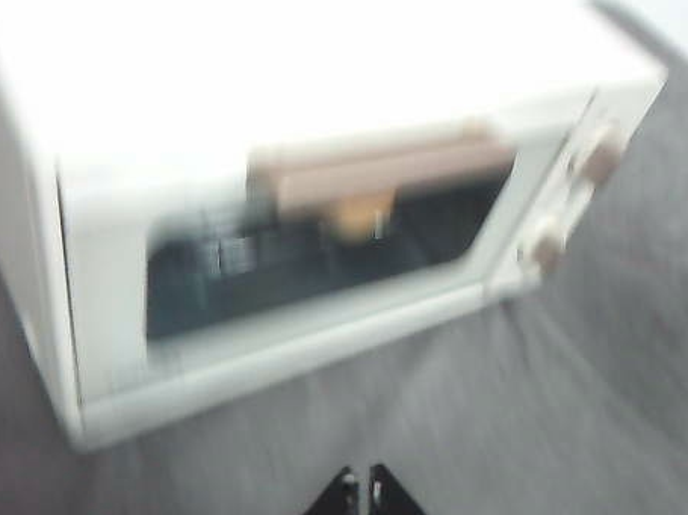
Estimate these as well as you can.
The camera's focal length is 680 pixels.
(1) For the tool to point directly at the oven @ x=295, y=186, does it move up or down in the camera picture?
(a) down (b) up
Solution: b
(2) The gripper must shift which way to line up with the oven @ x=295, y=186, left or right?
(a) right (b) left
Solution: b
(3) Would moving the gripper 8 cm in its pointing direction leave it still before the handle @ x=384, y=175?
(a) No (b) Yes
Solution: b
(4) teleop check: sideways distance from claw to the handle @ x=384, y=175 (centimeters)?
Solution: Right by 1 cm
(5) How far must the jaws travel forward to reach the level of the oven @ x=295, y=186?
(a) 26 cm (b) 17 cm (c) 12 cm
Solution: b
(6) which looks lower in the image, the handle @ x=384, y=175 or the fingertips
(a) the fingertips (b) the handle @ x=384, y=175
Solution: a
